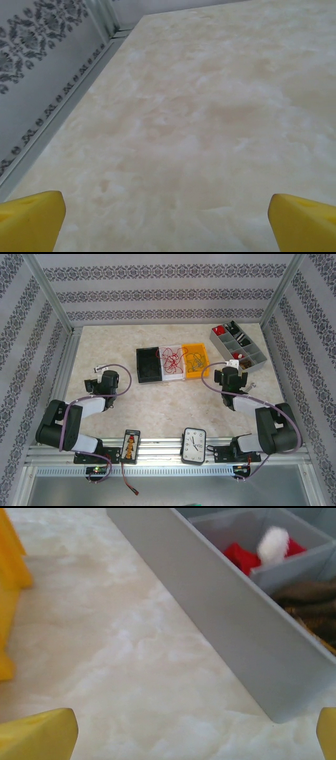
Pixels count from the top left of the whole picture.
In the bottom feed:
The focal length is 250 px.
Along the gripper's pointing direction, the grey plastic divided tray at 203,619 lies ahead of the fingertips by 0.10 meters.
